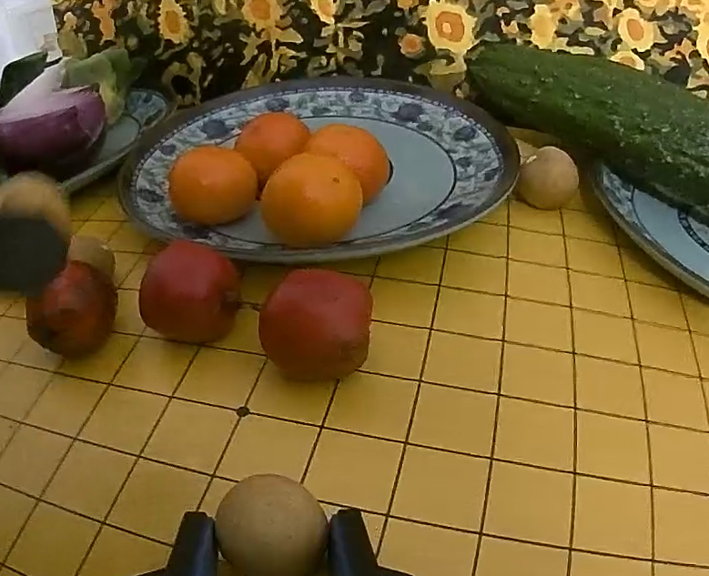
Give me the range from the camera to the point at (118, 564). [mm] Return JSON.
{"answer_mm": 117}
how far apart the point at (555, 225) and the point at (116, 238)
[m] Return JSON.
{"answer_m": 0.186}
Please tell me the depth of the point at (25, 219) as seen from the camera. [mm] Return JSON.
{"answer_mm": 99}
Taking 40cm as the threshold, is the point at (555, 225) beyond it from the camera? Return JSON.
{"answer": false}
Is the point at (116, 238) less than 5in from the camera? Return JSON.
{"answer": false}
